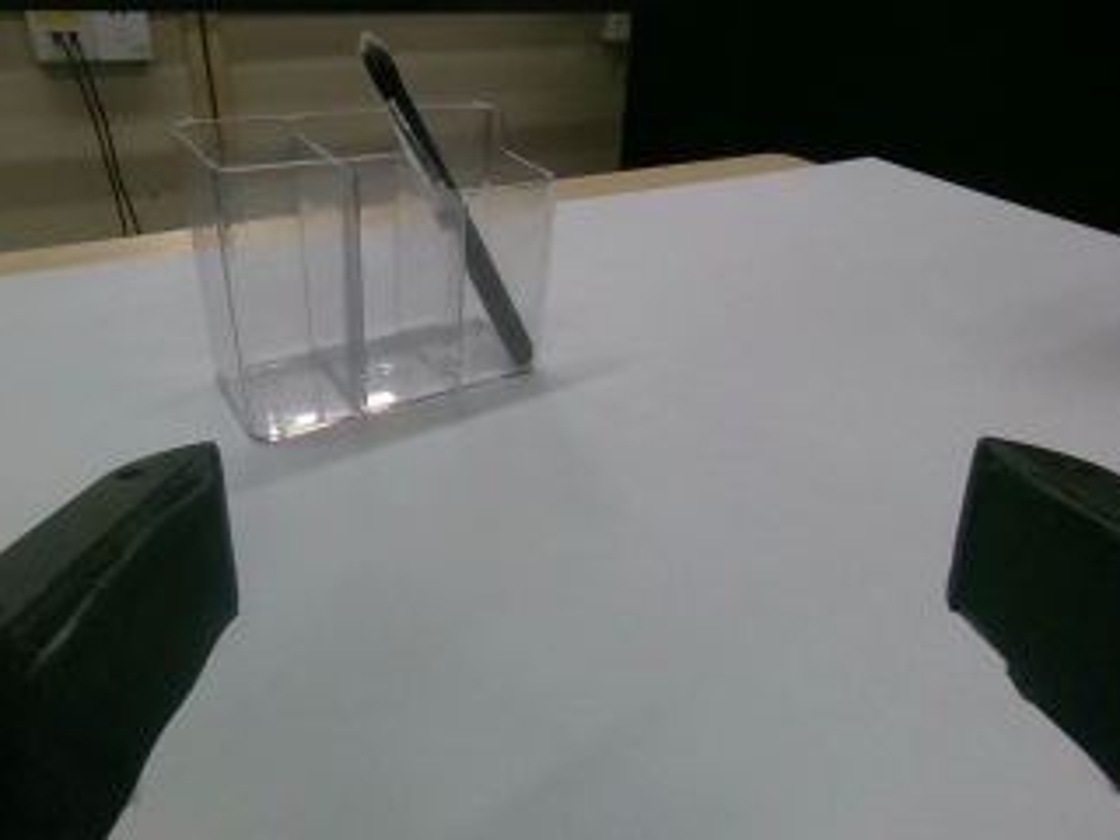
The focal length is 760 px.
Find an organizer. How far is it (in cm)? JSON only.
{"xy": [341, 243], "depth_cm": 25.3}
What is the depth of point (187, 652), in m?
0.08
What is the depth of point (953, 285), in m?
0.46
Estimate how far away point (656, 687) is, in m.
0.20
